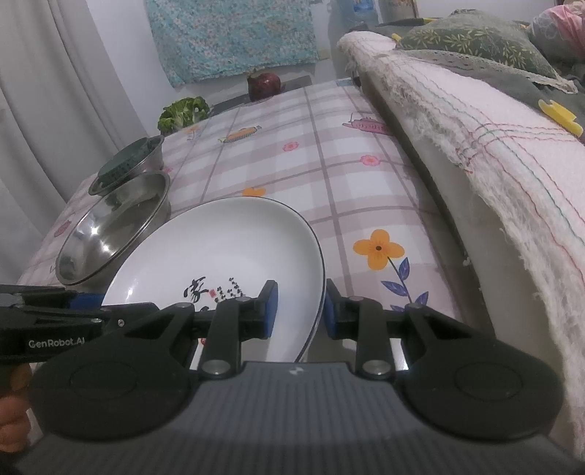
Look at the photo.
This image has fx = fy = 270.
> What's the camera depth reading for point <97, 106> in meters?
1.4 m
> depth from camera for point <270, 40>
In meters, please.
1.7 m
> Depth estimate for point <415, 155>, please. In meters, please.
0.3 m
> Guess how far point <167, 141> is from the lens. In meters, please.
0.6 m
